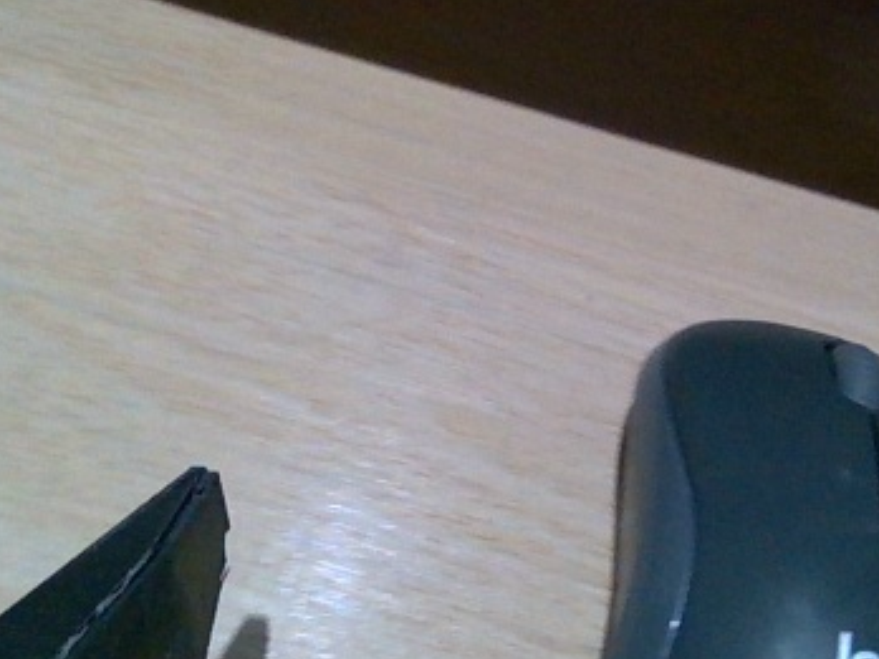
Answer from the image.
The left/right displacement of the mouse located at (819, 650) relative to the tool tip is 21 mm to the right.
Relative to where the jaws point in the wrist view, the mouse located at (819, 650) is 17 mm down.
